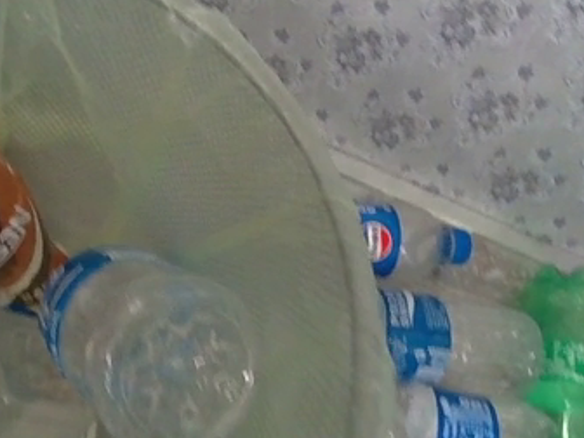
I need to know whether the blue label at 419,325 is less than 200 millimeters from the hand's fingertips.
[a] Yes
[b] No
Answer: [b]
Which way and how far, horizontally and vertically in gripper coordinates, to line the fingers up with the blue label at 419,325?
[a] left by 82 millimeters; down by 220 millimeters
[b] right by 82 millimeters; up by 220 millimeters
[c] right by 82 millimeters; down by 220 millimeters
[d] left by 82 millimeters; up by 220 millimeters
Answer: [c]
